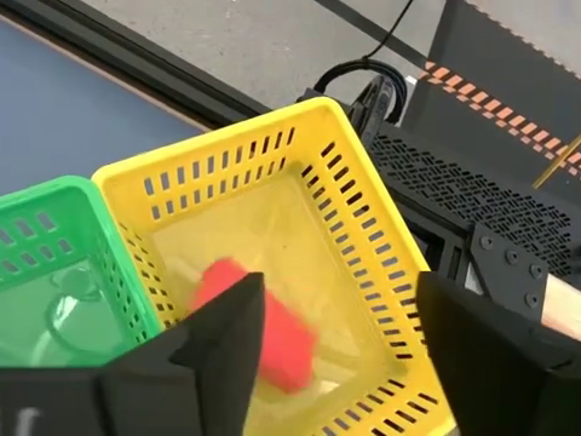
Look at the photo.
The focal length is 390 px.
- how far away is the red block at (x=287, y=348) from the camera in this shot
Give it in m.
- About 0.179 m
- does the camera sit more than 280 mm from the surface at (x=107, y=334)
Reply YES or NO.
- NO
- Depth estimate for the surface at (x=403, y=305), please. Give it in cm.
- About 18.9 cm
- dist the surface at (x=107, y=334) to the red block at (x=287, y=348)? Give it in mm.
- About 80 mm
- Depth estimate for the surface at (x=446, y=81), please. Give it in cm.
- About 148.6 cm
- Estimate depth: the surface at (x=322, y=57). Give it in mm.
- About 1309 mm
